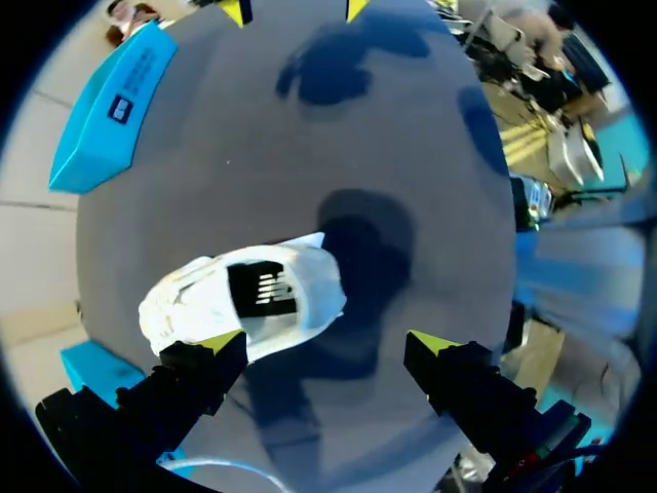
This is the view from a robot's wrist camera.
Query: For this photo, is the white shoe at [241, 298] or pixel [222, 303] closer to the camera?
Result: pixel [222, 303]
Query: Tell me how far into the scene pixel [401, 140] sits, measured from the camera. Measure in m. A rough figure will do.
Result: approximately 0.23 metres
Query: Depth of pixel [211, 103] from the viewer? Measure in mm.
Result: approximately 247 millimetres
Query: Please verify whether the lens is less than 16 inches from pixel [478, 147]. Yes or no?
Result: yes
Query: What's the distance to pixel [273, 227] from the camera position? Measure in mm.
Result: approximately 244 millimetres
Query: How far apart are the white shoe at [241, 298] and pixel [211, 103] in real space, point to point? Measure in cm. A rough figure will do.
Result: approximately 30 centimetres
